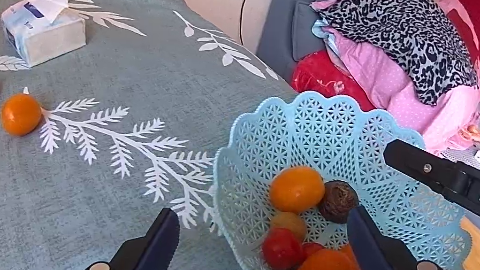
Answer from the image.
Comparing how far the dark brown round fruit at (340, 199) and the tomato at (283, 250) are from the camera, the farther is the dark brown round fruit.
